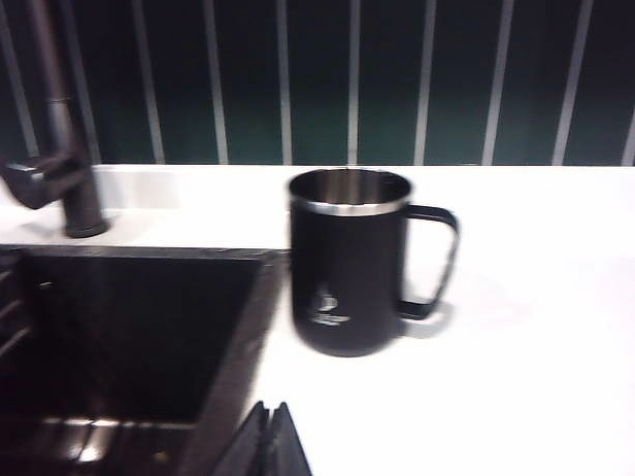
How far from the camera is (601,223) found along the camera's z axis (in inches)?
20.51

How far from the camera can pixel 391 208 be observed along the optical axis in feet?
0.899

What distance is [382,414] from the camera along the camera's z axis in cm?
26.7

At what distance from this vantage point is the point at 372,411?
0.270m

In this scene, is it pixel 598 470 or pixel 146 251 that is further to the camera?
pixel 146 251

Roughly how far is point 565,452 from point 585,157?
39.1cm

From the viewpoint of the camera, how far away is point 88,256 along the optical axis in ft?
1.490

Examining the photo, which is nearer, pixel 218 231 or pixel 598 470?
pixel 598 470

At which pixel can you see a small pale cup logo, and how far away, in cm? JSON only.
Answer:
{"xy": [327, 307], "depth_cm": 29.9}

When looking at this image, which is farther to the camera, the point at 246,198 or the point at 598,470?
the point at 246,198

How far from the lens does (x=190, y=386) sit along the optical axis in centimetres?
49.9

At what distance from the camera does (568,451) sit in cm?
24.1

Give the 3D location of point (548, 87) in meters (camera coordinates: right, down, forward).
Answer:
(0.247, -0.161, 0.501)

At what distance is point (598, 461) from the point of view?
0.236m

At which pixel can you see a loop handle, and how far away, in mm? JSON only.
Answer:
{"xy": [435, 263], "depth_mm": 442}

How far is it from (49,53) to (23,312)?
0.248m

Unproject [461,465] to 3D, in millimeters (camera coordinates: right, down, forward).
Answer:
(72, 114, 236)

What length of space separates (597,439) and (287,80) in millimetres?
429

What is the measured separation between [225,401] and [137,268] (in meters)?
0.225
